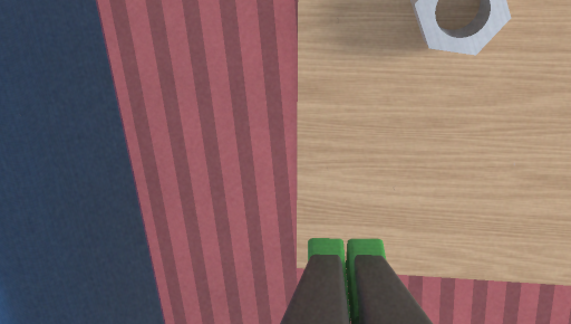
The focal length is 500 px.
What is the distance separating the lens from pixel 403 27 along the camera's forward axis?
0.210 metres

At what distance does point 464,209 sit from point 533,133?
0.157 feet

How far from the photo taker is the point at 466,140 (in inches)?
8.98

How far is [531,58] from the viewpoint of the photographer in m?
0.209

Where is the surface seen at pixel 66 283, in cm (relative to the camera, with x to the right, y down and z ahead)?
(-21.1, 11.6, 49.9)

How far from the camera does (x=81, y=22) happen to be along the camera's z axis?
52.5 cm

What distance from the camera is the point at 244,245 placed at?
0.268m

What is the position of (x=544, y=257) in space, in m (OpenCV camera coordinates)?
(0.129, 0.047, 0.250)

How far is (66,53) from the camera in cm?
49.7

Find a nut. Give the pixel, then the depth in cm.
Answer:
[482, 21], 19.4 cm

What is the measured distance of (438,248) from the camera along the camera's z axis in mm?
254

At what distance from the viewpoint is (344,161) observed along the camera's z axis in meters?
0.240
